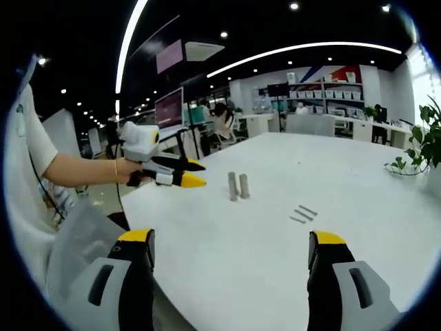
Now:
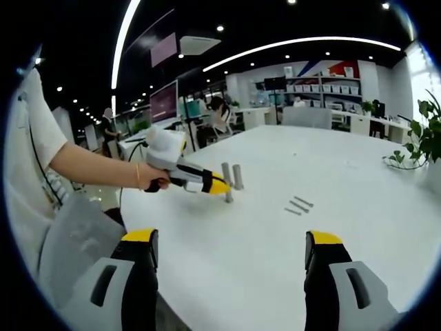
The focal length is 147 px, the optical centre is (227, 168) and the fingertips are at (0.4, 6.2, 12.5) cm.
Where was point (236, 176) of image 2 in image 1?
[243, 185]
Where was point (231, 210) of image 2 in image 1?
[237, 218]
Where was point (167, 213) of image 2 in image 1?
[172, 218]
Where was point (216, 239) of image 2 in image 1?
[222, 245]
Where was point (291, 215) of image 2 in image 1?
[295, 223]
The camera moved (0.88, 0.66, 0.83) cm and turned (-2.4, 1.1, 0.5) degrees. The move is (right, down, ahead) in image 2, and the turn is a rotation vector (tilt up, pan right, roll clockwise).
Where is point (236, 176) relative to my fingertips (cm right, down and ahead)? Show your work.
Match in image 1: (243, 185)
Lens distortion: small
Corrected for the turn = (243, 185) rotated by (2.4, -1.1, -0.5) degrees = (240, 179)
Parallax in x = 240 - 236 = 4 px, too small to triangulate
Estimated depth: about 36.6 cm
Right of the camera: about 2.4 cm
Down from the camera: about 2.0 cm
Offset = (right, down, depth) - fingertips = (2.4, 2.0, 36.6) - (0.4, 6.2, 12.5) = (2.0, -4.2, 24.1) cm
Between the fingers? no
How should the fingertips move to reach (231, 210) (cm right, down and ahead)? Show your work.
Match in image 1: (237, 218)
Lens distortion: small
Corrected for the turn = (237, 218) rotated by (2.4, -1.1, -0.5) degrees = (234, 211)
Parallax in x = 234 - 231 = 3 px, too small to triangulate
Estimated depth: about 31.0 cm
Right of the camera: about 0.9 cm
Down from the camera: about 9.1 cm
Offset = (right, down, depth) - fingertips = (0.9, 9.1, 31.0) - (0.4, 6.2, 12.5) = (0.5, 2.9, 18.5) cm
Between the fingers? no
